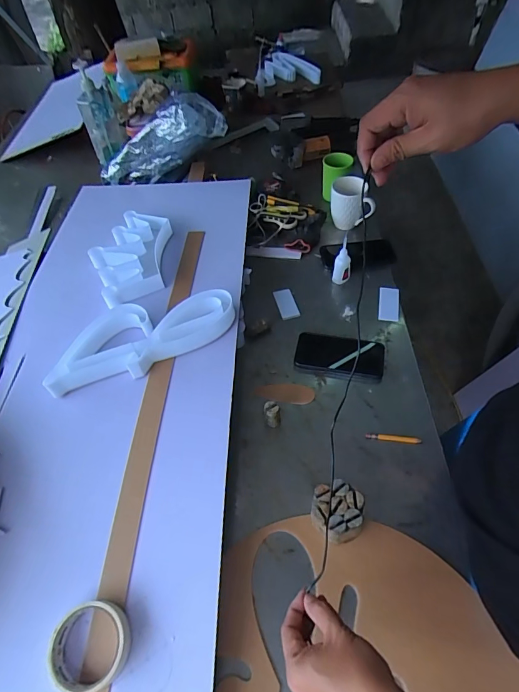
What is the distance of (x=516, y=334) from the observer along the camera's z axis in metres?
1.410

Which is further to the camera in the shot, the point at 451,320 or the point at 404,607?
the point at 451,320

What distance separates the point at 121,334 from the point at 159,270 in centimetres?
17.9

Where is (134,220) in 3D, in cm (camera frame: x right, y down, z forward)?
(-28.8, -28.8, 91.7)

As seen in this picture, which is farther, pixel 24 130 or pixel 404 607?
pixel 24 130

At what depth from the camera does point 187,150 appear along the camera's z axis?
1.051 m

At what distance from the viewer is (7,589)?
0.552 metres

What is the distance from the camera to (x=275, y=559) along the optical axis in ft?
1.856

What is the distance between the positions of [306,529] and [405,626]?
16.2 centimetres

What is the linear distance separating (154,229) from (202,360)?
0.390m

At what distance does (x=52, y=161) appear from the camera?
4.215ft

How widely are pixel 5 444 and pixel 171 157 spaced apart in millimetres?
786

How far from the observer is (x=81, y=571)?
23.13 inches

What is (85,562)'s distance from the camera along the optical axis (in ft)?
1.954

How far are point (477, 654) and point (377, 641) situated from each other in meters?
0.125

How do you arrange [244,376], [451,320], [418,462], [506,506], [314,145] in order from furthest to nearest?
[451,320] → [314,145] → [244,376] → [418,462] → [506,506]

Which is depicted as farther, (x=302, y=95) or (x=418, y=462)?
(x=302, y=95)

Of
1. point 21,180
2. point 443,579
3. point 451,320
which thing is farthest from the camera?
point 451,320

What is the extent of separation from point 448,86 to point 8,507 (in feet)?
2.454

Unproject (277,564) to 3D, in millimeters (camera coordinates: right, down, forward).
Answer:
(26, 305, 562)

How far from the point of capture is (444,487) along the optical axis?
0.610 metres

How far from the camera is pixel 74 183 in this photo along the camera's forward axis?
1220mm

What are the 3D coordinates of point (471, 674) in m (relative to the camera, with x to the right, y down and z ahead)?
(0.252, 0.391, 0.479)
